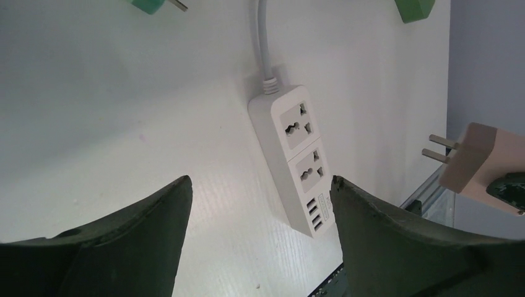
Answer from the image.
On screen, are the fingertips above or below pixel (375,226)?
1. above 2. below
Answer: 1
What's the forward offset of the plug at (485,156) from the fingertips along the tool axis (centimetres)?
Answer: 0.7 cm.
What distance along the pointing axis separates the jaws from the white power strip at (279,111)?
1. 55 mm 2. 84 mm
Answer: 2
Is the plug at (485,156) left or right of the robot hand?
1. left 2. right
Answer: 2
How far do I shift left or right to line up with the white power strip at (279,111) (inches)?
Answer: 0.6 in right.
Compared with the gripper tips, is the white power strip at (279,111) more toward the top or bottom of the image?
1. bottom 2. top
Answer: 2
